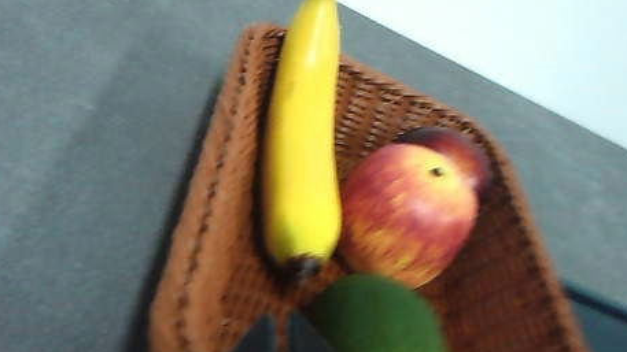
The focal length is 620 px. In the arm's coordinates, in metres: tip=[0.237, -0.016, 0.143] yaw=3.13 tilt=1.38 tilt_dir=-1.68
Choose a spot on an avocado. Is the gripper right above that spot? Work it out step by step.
Avocado: pixel (393, 349)
Where the gripper would land: below the image
Gap right in the image ≈ 0.072 m
Gap up in the image ≈ 0.072 m
Image right, in the arm's axes = (cos(yaw), sin(yaw)) = (cos(3.13), sin(3.13)) = (-1.000, 0.012)
Image up, in the arm's axes = (-sin(yaw), cos(yaw)) = (-0.012, -1.000)
Move = gap right × image right + gap up × image up = 0.072 × (-1.000, 0.012) + 0.072 × (-0.012, -1.000) = (-0.073, -0.071) m
Goal = tip + move = (0.237, -0.016) + (-0.073, -0.071) = (0.164, -0.087) m
Distance to move = √((-0.073)² + (-0.071)²) = 0.102 m
Lined up (within 0.02 m)? 0.102 ≥ 0.02, so no
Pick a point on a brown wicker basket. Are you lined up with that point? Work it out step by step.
Brown wicker basket: pixel (200, 265)
Where the gripper would land: below the image
Gap right in the image ≈ -0.006 m
Gap up in the image ≈ 0.077 m
Image right, in the arm's axes = (cos(yaw), sin(yaw)) = (cos(3.13), sin(3.13)) = (-1.000, 0.012)
Image up, in the arm's axes = (-sin(yaw), cos(yaw)) = (-0.012, -1.000)
Move = gap right × image right + gap up × image up = -0.006 × (-1.000, 0.012) + 0.077 × (-0.012, -1.000) = (0.005, -0.077) m
Goal = tip + move = (0.237, -0.016) + (0.005, -0.077) = (0.242, -0.093) m
Distance to move = √(0.005² + (-0.077)²) = 0.077 m
Lined up (within 0.02 m)? 0.077 ≥ 0.02, so no
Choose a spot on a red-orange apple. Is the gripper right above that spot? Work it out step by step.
Red-orange apple: pixel (409, 212)
Where the gripper would land: below the image
Gap right in the image ≈ 0.091 m
Gap up in the image ≈ 0.158 m
Image right, in the arm's axes = (cos(yaw), sin(yaw)) = (cos(3.13), sin(3.13)) = (-1.000, 0.012)
Image up, in the arm's axes = (-sin(yaw), cos(yaw)) = (-0.012, -1.000)
Move = gap right × image right + gap up × image up = 0.091 × (-1.000, 0.012) + 0.158 × (-0.012, -1.000) = (-0.093, -0.157) m
Goal = tip + move = (0.237, -0.016) + (-0.093, -0.157) = (0.144, -0.173) m
Distance to move = √((-0.093)² + (-0.157)²) = 0.182 m
Lined up (within 0.02 m)? 0.182 ≥ 0.02, so no
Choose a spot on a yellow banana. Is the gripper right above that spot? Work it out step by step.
Yellow banana: pixel (302, 148)
Where the gripper would land: below the image
Gap right in the image ≈ 0.038 m
Gap up in the image ≈ 0.192 m
Image right, in the arm's axes = (cos(yaw), sin(yaw)) = (cos(3.13), sin(3.13)) = (-1.000, 0.012)
Image up, in the arm's axes = (-sin(yaw), cos(yaw)) = (-0.012, -1.000)
Move = gap right × image right + gap up × image up = 0.038 × (-1.000, 0.012) + 0.192 × (-0.012, -1.000) = (-0.040, -0.192) m
Goal = tip + move = (0.237, -0.016) + (-0.040, -0.192) = (0.197, -0.208) m
Distance to move = √((-0.040)² + (-0.192)²) = 0.196 m
Lined up (within 0.02 m)? 0.196 ≥ 0.02, so no
